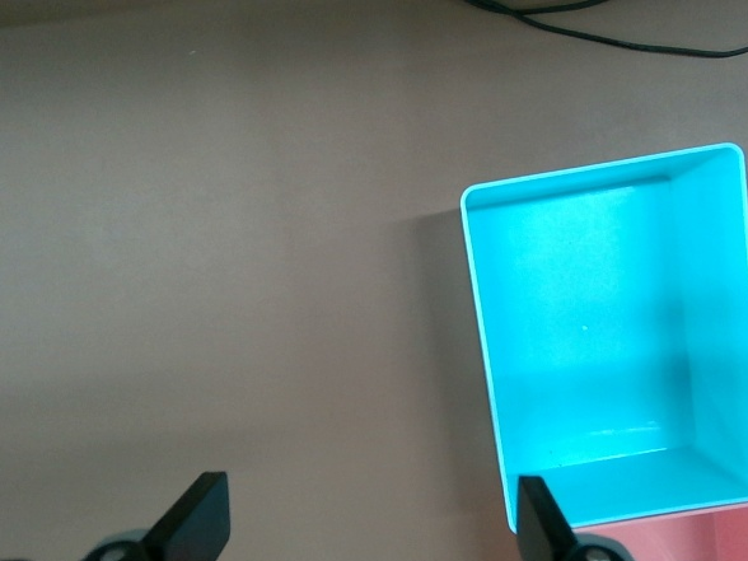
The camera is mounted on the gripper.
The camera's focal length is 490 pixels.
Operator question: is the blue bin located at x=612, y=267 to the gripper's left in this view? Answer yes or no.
no
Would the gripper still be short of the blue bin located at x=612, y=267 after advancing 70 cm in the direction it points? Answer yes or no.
no
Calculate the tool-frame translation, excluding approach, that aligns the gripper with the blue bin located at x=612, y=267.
22.9 cm right, 6.0 cm up
